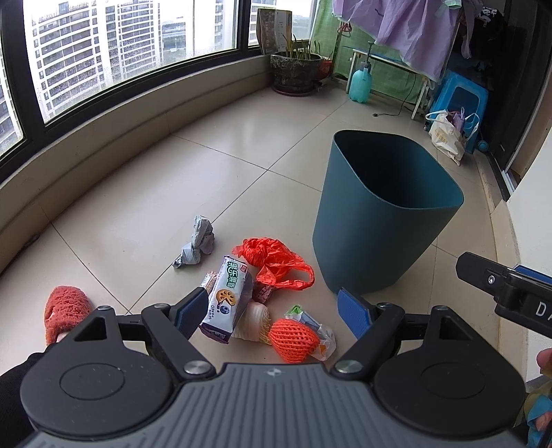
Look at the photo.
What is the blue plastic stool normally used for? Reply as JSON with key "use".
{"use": "sitting on"}
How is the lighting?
The scene is brightly lit, with daylight coming through the windows.
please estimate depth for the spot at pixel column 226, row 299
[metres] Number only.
0.446
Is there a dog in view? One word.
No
